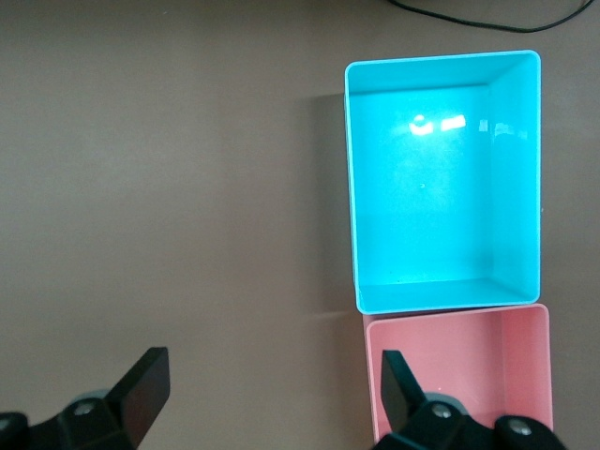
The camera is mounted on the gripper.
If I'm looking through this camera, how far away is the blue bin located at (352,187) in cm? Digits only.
47.0

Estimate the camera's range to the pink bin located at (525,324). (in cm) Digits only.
51.5

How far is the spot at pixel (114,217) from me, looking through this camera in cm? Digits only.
56.5

